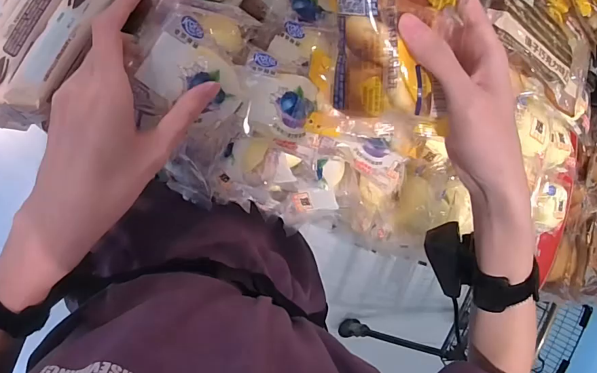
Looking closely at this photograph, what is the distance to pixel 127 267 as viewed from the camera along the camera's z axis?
14.46 inches

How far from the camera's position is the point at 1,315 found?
0.219 meters

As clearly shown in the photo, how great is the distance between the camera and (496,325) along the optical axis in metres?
0.303

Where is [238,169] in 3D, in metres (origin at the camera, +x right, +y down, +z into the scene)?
(-0.048, -0.014, 0.335)

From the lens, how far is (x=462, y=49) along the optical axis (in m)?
0.232

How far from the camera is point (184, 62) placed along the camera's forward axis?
245mm

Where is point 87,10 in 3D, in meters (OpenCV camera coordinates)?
(-0.130, -0.113, 0.225)

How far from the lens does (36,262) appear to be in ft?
0.683

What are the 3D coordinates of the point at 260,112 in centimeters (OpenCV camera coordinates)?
(-2.7, -5.5, 30.8)

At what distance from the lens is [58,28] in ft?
0.708

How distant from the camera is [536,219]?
0.469 meters

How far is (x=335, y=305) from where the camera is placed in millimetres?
1482
